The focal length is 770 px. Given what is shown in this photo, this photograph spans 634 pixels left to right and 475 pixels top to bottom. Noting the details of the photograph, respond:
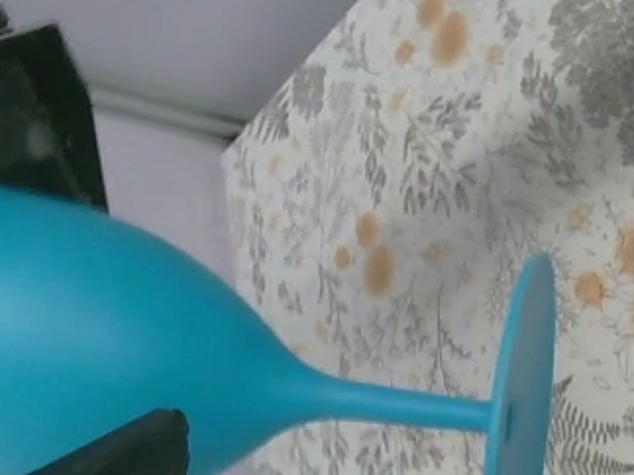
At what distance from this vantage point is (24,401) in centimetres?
17.4

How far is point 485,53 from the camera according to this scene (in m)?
0.540

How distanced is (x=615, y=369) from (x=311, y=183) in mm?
377

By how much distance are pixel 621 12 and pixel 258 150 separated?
17.57 inches

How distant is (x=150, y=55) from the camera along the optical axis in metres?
0.819

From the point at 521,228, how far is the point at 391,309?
142mm

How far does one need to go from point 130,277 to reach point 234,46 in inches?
26.28

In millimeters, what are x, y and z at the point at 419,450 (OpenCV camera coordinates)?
(73, 154, 537)

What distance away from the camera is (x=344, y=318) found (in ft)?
2.103

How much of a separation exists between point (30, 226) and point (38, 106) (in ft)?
0.158

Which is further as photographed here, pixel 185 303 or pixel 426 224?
pixel 426 224

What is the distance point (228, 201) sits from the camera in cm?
86.3

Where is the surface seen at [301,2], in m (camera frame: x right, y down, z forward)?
(-0.012, -0.221, 0.767)

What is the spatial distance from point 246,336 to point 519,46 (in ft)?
1.294

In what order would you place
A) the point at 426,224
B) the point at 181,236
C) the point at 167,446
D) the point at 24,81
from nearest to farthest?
the point at 167,446 < the point at 24,81 < the point at 426,224 < the point at 181,236

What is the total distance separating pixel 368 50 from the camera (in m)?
0.668

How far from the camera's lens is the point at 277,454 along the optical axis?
0.703 meters

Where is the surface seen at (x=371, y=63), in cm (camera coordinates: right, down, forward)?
(4.8, -14.4, 65.9)

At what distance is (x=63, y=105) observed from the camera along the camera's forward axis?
0.224 meters

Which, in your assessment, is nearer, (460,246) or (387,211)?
(460,246)

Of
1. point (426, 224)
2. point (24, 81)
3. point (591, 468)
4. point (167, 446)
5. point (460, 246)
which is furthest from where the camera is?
point (426, 224)

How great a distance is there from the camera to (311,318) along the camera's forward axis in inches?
26.94

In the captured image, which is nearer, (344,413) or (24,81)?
(344,413)
